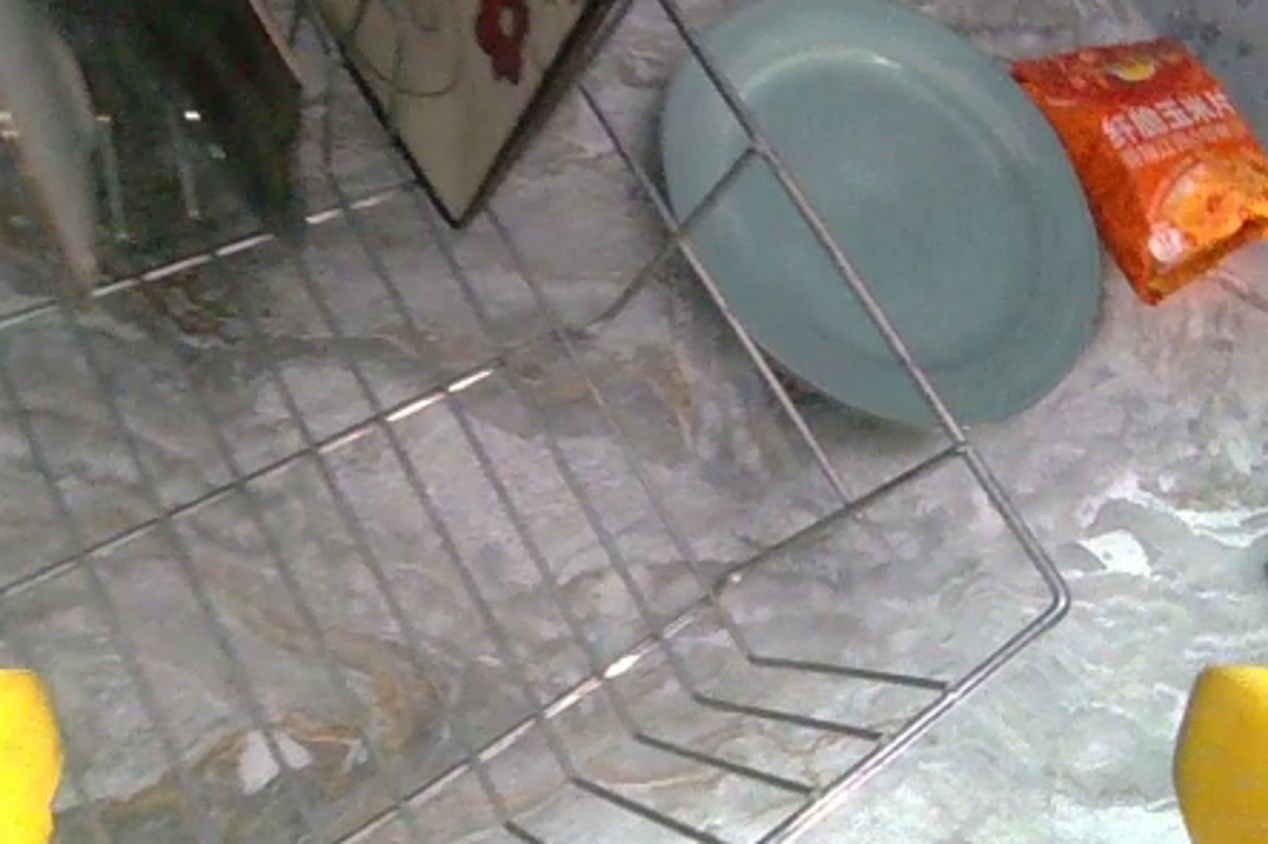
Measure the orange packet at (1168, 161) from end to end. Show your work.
Actual size ≈ 12.6 cm
Edge pixels: (1107, 47), (1220, 259)
Size in pixels = √((1220 - 1107)² + (259 - 47)²) = 240 px
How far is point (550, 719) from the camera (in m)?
0.387
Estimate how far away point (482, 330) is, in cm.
43.7
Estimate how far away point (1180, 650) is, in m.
0.484
